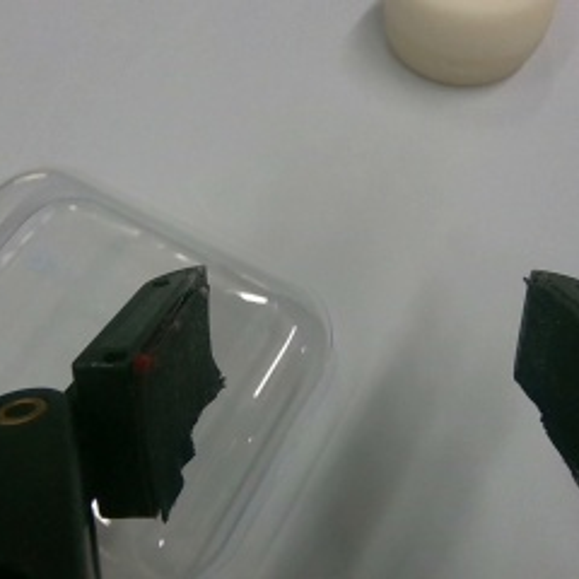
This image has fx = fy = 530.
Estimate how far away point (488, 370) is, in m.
0.17
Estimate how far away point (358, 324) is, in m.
0.18
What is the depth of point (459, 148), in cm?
20.2
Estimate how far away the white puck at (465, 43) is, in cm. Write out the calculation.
Physical span ≈ 5.8 cm
Endpoints: (387, 43), (539, 43)
Span in pixels = 539 − 387 = 152 px
Depth = focal length × physical span ÷ span in pixels = 530 × 5.8 ÷ 152 = 20.2 cm
